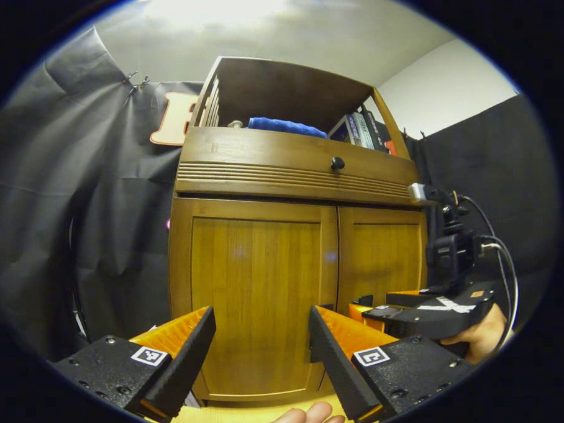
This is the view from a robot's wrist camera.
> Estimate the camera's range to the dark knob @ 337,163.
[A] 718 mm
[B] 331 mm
B
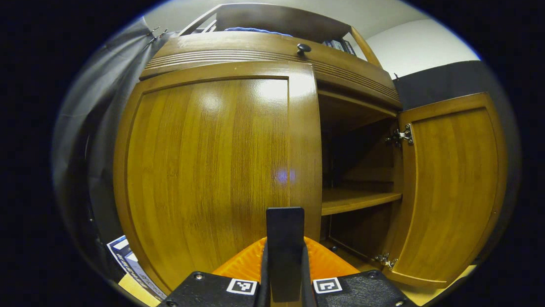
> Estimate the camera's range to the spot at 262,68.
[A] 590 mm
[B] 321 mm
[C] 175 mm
C
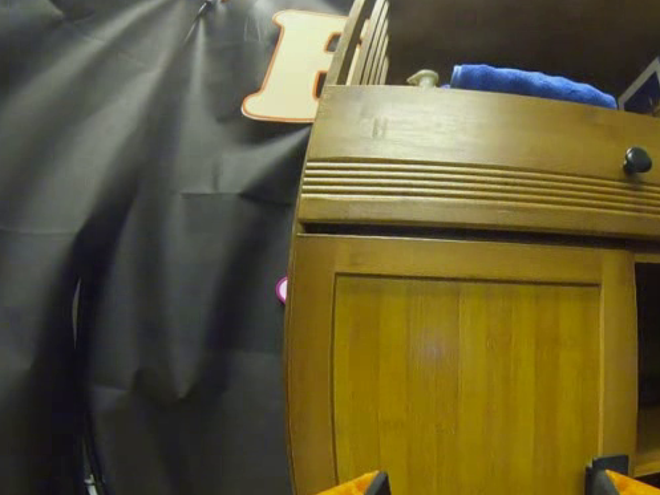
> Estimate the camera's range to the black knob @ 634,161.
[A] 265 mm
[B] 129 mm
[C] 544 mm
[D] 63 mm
A
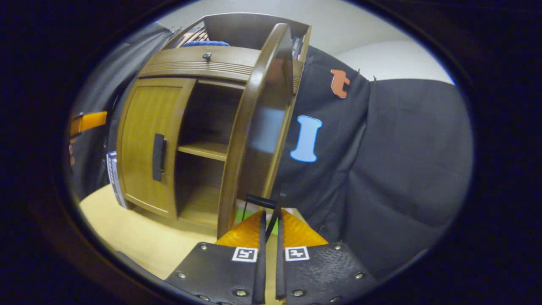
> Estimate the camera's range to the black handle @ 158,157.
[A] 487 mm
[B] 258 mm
B
